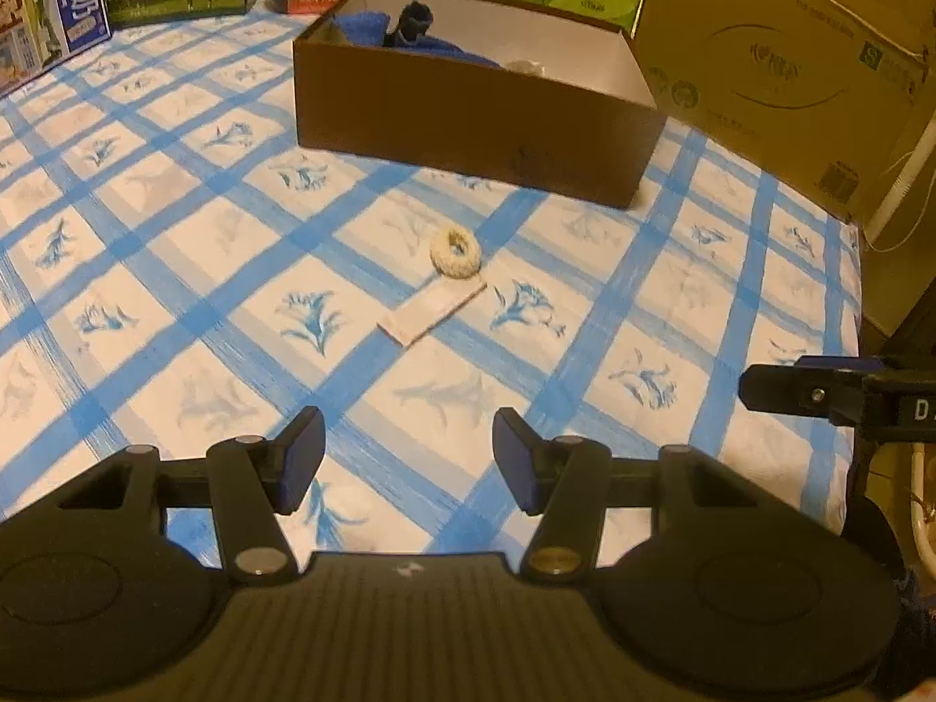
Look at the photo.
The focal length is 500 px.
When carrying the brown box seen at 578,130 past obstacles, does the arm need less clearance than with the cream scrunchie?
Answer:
no
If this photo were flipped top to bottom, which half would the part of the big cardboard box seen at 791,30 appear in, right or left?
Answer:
right
